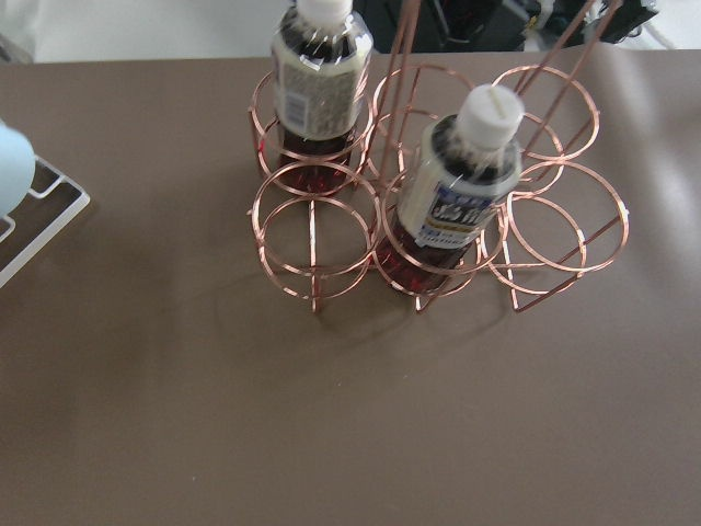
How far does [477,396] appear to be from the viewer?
411mm

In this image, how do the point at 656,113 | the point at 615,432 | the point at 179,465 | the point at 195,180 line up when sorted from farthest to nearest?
the point at 656,113, the point at 195,180, the point at 615,432, the point at 179,465

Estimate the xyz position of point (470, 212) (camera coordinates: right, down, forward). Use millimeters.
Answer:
(70, -32, 299)

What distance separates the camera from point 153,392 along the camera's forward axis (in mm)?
383

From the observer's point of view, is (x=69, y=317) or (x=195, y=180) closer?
(x=69, y=317)

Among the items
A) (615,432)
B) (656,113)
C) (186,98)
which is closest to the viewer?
(615,432)

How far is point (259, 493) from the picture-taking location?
36.2 cm

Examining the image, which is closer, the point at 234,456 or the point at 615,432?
the point at 234,456

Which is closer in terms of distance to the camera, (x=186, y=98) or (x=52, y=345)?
(x=52, y=345)

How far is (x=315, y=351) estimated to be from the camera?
41.1 cm

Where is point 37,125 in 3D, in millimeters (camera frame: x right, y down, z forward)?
(-293, -131, 474)

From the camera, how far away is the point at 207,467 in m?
0.36

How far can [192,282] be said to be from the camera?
0.42 meters

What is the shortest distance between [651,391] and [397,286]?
234 mm

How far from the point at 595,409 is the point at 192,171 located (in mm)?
406

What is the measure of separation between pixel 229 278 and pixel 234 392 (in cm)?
9.6

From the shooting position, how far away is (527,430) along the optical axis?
0.40 meters

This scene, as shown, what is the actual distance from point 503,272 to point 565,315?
0.214 ft

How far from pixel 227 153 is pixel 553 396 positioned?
1.180 ft

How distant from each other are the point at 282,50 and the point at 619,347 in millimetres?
367

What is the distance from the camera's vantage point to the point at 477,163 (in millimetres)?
276

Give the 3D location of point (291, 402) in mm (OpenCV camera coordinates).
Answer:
(-45, 105, 392)

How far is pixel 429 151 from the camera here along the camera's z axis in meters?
0.29
